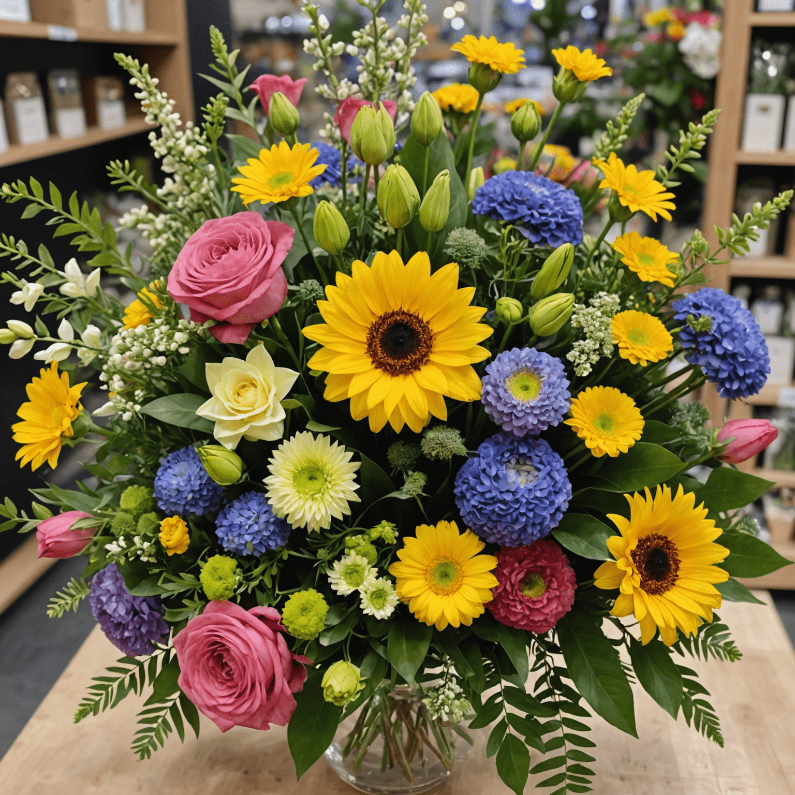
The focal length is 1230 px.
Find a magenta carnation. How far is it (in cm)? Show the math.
Pixel: (532, 587)
Edges: (519, 629), (548, 538)
Size in pixels = sqrt((548 - 519)**2 + (629 - 538)**2) = 96 px
True size ~ 6.3 cm
Distance from the camera = focal length * true size / size in pixels = 1230 * 6.3 / 96 = 80.7 cm
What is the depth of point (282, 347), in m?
0.852
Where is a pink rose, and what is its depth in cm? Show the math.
Pixel: (239, 667)
Edges: (195, 618), (287, 721)
Size in pixels = sqrt((287 - 195)**2 + (721 - 618)**2) = 138 px
True size ~ 9.1 cm
Distance from the camera = focal length * true size / size in pixels = 1230 * 9.1 / 138 = 81.1 cm
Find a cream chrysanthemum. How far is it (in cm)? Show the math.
Pixel: (311, 481)
Edges: (308, 431), (315, 529)
Size in pixels = sqrt((315 - 308)**2 + (529 - 431)**2) = 98 px
True size ~ 6.5 cm
Distance from the camera = focal length * true size / size in pixels = 1230 * 6.5 / 98 = 81.6 cm
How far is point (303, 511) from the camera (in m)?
0.795
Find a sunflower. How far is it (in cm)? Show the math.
Pixel: (399, 340)
Edges: (354, 262), (443, 418)
Size in pixels = sqrt((443 - 354)**2 + (418 - 262)**2) = 180 px
True size ~ 11.6 cm
Distance from the camera = focal length * true size / size in pixels = 1230 * 11.6 / 180 = 79.3 cm
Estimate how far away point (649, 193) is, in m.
0.855
